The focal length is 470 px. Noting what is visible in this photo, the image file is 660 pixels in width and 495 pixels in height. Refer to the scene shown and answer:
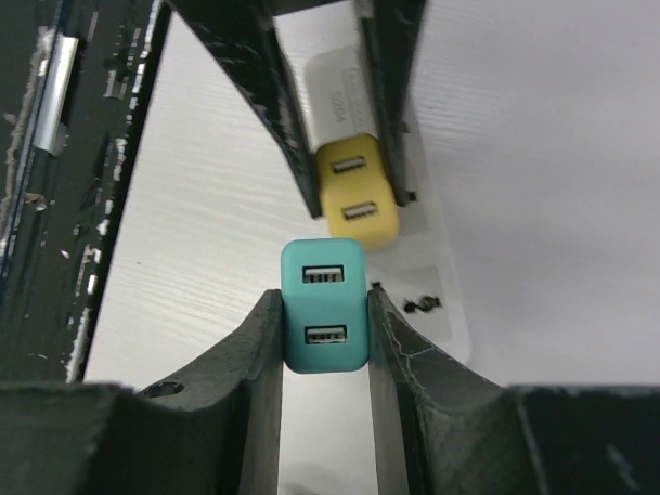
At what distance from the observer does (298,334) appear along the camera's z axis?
13.6 cm

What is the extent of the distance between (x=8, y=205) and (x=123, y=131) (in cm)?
8.4

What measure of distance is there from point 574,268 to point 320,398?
145 mm

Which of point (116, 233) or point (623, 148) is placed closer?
point (623, 148)

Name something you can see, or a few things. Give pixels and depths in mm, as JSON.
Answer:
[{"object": "uncovered outlet", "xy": [423, 302], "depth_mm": 240}, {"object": "teal plug", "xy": [323, 321], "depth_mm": 136}]

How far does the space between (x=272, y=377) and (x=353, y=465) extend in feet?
0.554

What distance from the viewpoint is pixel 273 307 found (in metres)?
0.125

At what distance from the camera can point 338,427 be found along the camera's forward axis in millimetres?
246

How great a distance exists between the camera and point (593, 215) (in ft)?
0.750

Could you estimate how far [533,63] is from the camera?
0.773 feet

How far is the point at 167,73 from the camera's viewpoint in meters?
0.270

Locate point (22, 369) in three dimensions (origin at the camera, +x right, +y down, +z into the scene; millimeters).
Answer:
(-183, 73, 278)

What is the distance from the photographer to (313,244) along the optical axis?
0.458 ft

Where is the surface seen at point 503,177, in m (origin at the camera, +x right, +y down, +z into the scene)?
(0.088, -0.036, 0.236)

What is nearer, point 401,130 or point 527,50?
point 401,130

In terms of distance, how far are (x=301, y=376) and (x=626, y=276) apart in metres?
0.170

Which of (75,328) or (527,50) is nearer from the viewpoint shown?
(527,50)

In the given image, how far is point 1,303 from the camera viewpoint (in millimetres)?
281
